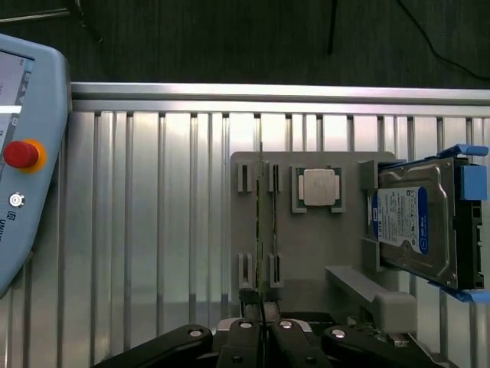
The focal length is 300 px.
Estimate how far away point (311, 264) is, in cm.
36.9
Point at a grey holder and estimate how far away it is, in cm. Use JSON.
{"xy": [306, 260], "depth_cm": 36.9}
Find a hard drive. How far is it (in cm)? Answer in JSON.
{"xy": [413, 221], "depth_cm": 27.7}
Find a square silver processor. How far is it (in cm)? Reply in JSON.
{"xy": [319, 187], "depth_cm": 35.9}
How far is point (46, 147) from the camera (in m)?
0.33
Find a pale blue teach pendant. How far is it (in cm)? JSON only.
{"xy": [22, 153], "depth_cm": 30.9}
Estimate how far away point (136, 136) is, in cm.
37.3
